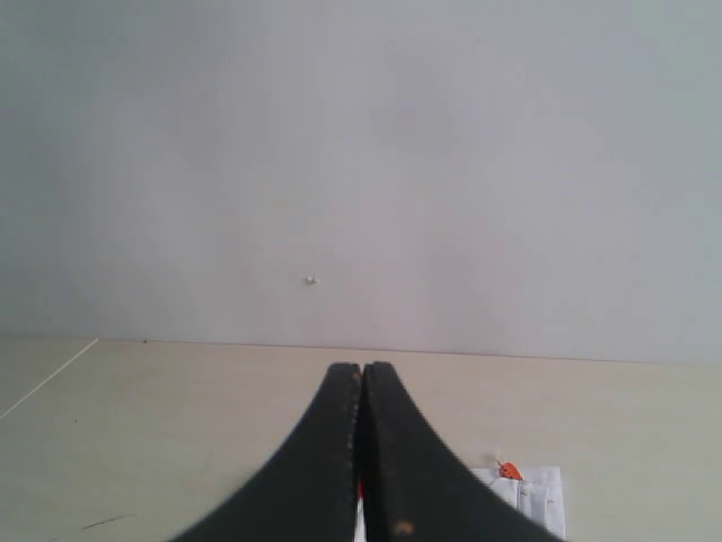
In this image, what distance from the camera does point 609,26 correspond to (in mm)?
488

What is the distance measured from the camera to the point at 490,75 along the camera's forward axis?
53.6cm

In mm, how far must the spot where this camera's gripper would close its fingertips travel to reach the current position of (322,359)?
694

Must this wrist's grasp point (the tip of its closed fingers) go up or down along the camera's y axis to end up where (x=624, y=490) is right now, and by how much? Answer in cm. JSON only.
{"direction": "down", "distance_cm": 19.2}

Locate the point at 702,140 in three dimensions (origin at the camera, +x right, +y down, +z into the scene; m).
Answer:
(0.318, -0.103, 0.520)

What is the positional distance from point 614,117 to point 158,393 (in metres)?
0.685

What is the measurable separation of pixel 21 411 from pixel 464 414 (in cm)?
65.6

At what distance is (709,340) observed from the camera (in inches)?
24.68

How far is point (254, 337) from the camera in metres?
0.827

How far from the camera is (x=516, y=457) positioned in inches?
23.04

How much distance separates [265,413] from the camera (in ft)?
2.376

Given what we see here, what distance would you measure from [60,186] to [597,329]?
28.26 inches

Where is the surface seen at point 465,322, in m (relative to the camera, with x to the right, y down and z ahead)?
(0.135, 0.090, 0.709)

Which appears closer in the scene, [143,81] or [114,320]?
[143,81]

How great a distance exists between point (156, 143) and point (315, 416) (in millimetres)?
658

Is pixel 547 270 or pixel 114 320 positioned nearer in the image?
pixel 547 270

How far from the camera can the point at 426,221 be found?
2.103 feet

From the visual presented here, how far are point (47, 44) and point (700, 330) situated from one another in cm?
80.7

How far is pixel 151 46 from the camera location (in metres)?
0.615

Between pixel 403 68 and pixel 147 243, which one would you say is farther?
pixel 147 243

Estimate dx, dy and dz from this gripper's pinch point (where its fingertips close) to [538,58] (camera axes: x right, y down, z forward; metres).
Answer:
(0.166, -0.210, 0.396)

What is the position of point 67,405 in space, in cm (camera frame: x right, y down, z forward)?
(-43.2, 22.8, 83.0)

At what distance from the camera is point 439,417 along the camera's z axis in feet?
2.167

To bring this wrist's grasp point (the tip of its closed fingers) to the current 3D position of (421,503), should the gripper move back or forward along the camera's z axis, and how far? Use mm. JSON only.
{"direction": "back", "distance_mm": 52}

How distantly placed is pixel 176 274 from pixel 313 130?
1.058 ft
